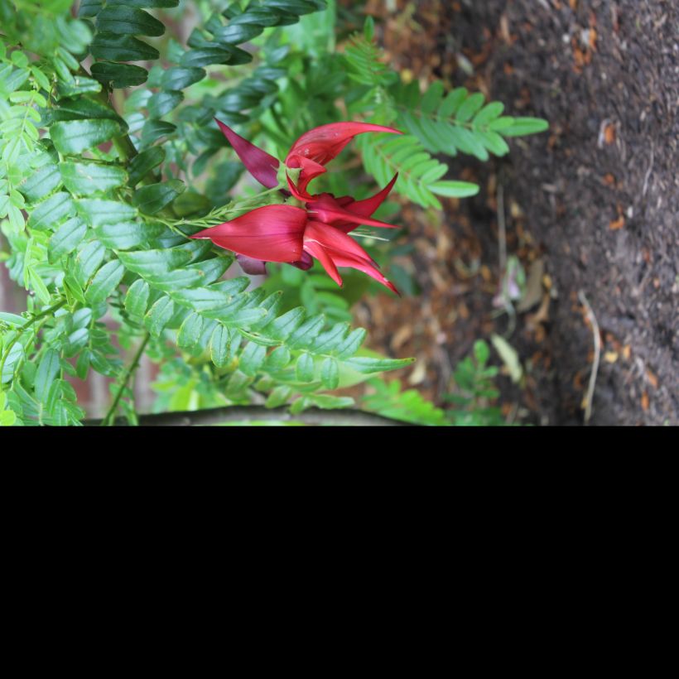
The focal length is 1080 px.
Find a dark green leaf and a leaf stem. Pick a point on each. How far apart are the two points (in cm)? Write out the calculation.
Dark green leaf: pixel (122, 48), depth ~ 38.5 cm
Leaf stem: pixel (125, 381), depth ~ 45.7 cm
Gap in the image plane ~ 12.2 cm
Depth gap = 45.7 - 38.5 = 7.2 cm
Total distance = sqrt(gap in the image plane**2 + depth gap**2) = sqrt(12.2**2 + 7.2**2) = 14.2 cm
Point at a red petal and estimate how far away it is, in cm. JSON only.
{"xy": [262, 233], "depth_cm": 37.1}
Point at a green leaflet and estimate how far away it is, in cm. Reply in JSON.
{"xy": [83, 134], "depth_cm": 35.7}
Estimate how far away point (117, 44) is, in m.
0.38
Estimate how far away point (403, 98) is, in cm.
53.0
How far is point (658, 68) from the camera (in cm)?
44.1
